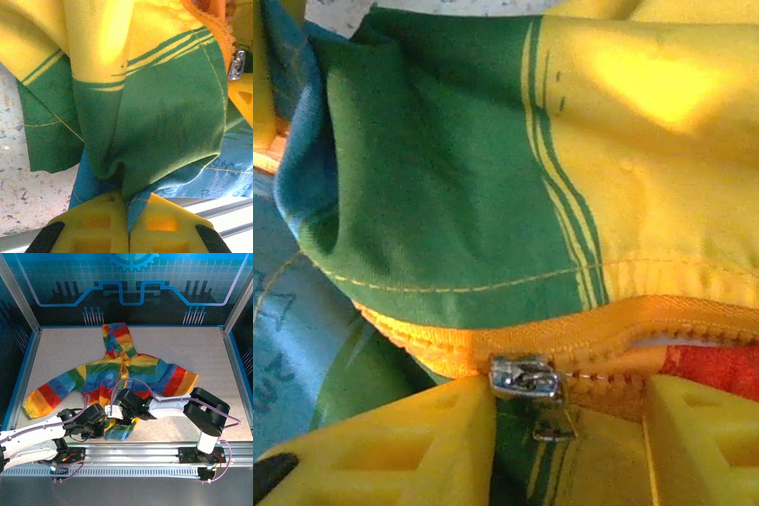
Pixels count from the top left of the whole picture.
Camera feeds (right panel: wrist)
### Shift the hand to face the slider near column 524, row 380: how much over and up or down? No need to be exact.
1 cm to the left, 1 cm up.

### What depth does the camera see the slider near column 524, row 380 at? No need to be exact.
Roughly 8 cm.

